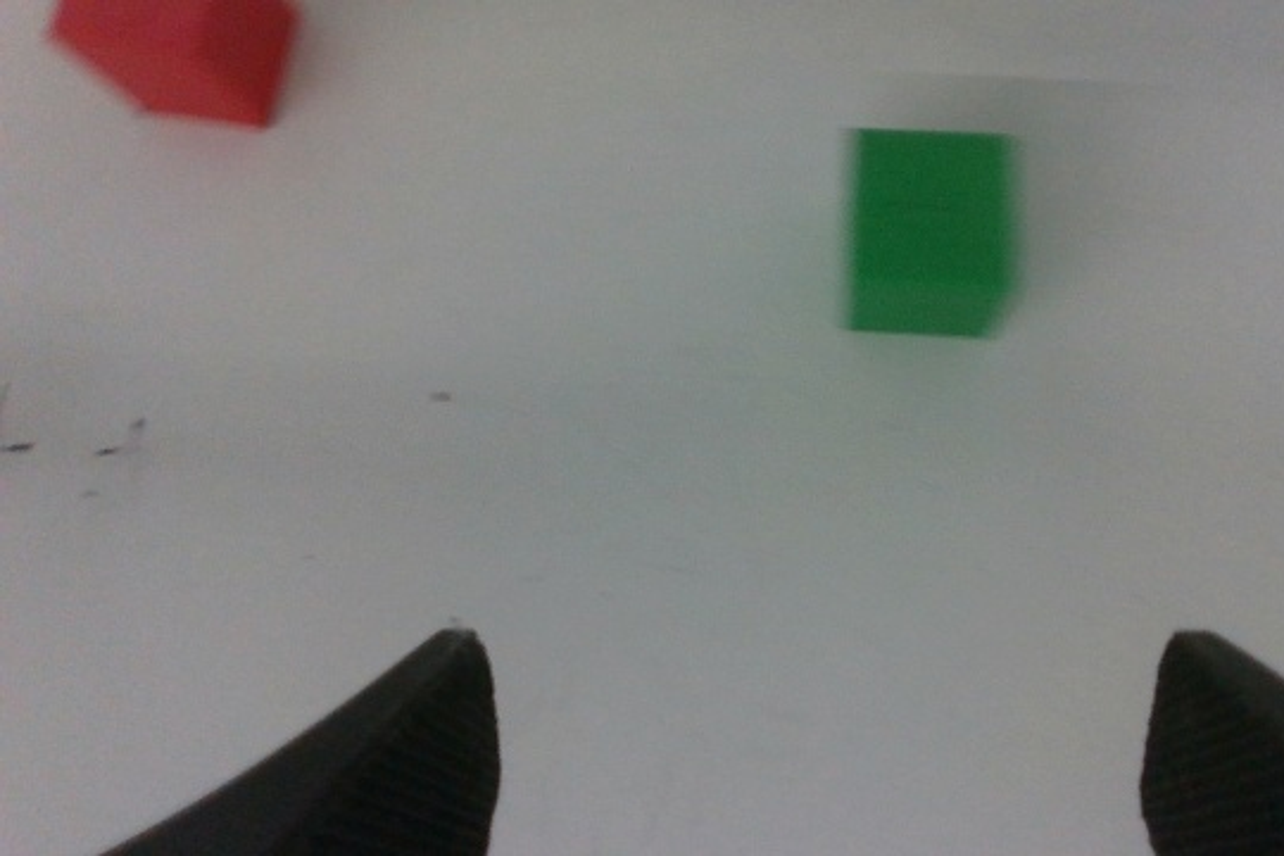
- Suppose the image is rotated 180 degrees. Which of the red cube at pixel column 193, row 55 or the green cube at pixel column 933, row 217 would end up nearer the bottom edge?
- The red cube.
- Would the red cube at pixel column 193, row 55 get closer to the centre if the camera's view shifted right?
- No.
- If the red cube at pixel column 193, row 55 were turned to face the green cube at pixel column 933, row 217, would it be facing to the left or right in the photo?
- Right.
